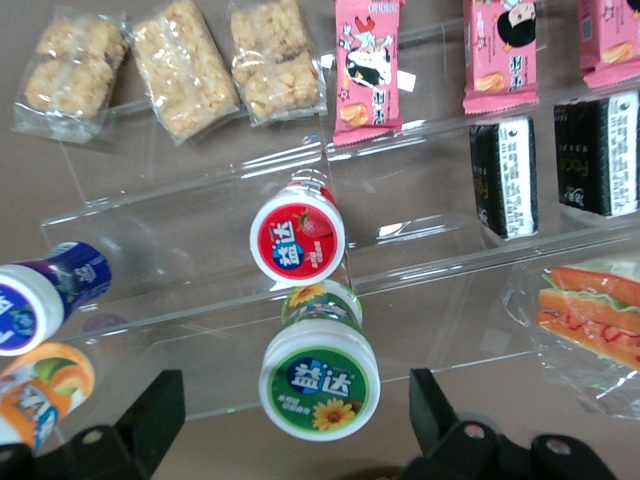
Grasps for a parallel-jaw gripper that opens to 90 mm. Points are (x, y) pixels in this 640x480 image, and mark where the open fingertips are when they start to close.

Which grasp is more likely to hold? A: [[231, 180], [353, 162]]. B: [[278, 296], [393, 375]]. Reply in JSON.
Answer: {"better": "B", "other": "slips"}

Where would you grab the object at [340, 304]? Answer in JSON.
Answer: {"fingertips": [[238, 333], [387, 305]]}

